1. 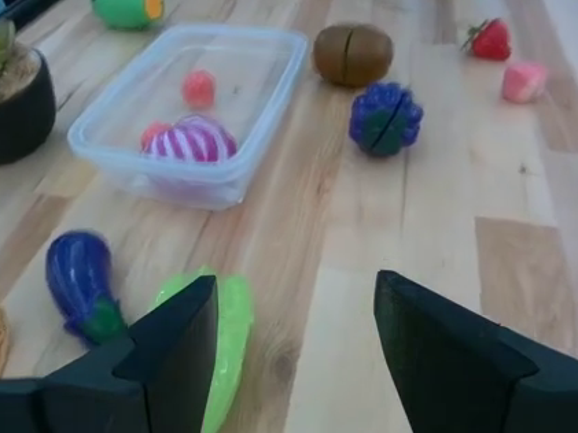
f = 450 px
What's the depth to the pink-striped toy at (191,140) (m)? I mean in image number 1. 0.275
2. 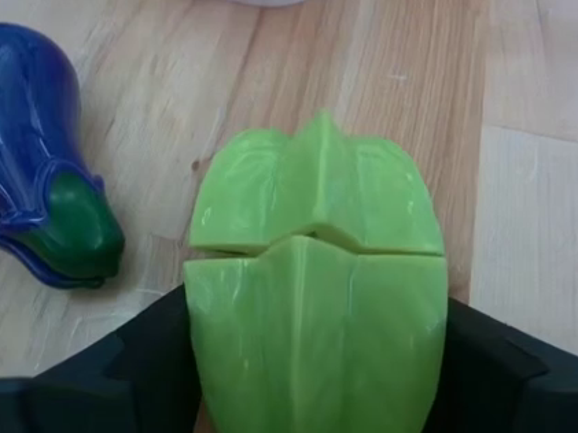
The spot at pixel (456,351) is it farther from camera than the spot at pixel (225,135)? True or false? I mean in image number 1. False
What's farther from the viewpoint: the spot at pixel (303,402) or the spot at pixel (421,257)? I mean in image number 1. spot at pixel (421,257)
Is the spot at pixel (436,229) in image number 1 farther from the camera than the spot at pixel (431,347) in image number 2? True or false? True
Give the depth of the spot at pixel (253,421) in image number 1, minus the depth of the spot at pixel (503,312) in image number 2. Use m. 0.085
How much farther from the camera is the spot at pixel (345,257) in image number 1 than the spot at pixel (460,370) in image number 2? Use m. 0.191
